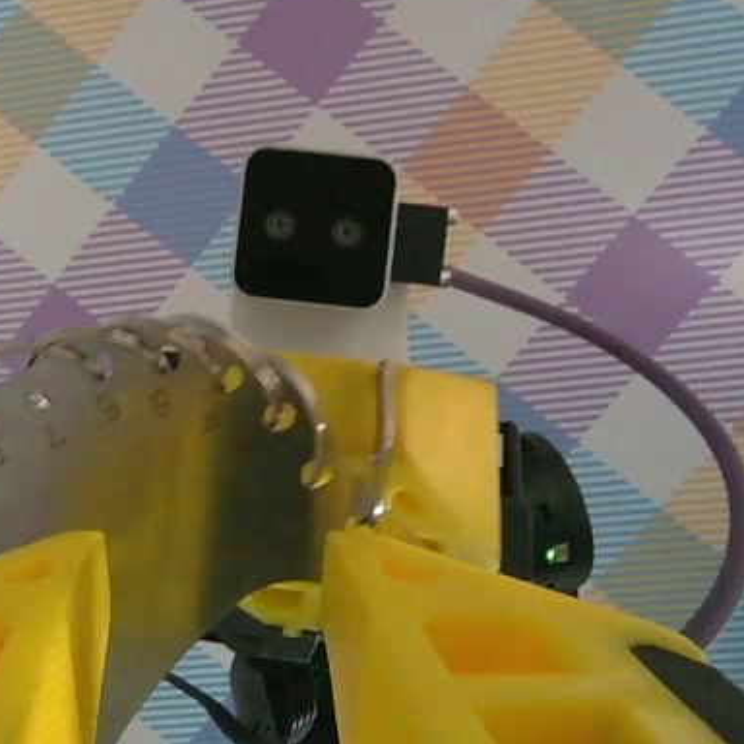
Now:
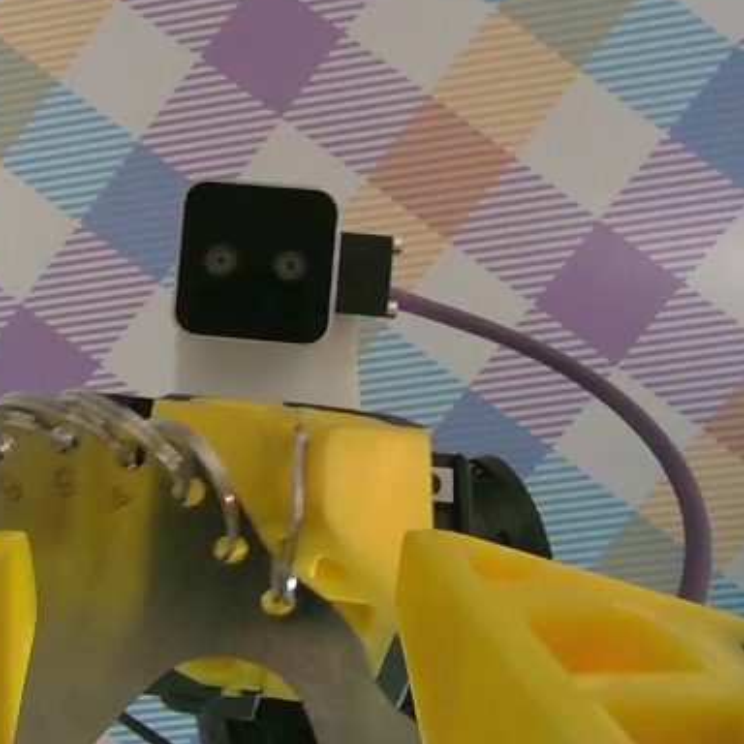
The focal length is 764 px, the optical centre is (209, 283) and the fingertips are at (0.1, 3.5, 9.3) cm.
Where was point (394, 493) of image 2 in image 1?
[464, 439]
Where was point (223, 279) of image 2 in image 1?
[282, 244]
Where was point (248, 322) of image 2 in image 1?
[305, 285]
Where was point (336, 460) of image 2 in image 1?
[414, 399]
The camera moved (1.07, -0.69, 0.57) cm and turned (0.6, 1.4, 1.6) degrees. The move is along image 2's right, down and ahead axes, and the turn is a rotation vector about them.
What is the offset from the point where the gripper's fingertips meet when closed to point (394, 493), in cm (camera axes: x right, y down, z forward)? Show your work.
Match in image 1: (464, 439)
Lens distortion: small
With the camera's turn undone = (464, 439) rotated by (-0.6, -1.4, -1.6) degrees = (448, 439)
Parallax in x = 448 - 394 = 54 px
Pixels from centre = 448 - 209 = 239 px
Depth = (focal length · move right - pixels from centre · move ahead) / parallax = (764 · 1.07 - 239 · 0.57) / 54 = (817.48 - 136.23) / 54 = 681.25 / 54 = 12.6 cm
Right of the camera = (x - centre x) · depth / focal length = (394 - 209) · 12.6 / 764 = 3.1 cm
Down from the camera = (y - centre y) · depth / focal length = (493 - 283) · 12.6 / 764 = 3.5 cm
Offset = (right, down, depth) - fingertips = (3.1, 3.5, 12.6) - (0.1, 3.5, 9.3) = (3.0, 0.0, 3.3) cm
If I closed now, would that point be between the fingertips? no
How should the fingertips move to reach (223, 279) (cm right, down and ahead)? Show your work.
Match in image 1: (282, 244)
Lens distortion: small
With the camera's turn undone = (282, 244) rotated by (-0.6, -1.4, -1.6) degrees = (262, 250)
Parallax in x = 262 - 223 = 39 px
Pixels from centre = 262 - 209 = 53 px
Depth = (focal length · move right - pixels from centre · move ahead) / parallax = (764 · 1.07 - 53 · 0.57) / 39 = (817.48 - 30.21) / 39 = 787.27 / 39 = 20.2 cm
Right of the camera = (x - centre x) · depth / focal length = (223 - 209) · 20.2 / 764 = 0.4 cm
Down from the camera = (y - centre y) · depth / focal length = (279 - 283) · 20.2 / 764 = -0.1 cm
Offset = (right, down, depth) - fingertips = (0.4, -0.1, 20.2) - (0.1, 3.5, 9.3) = (0.3, -3.6, 10.9) cm
If I closed now, would that point be between the fingertips? no
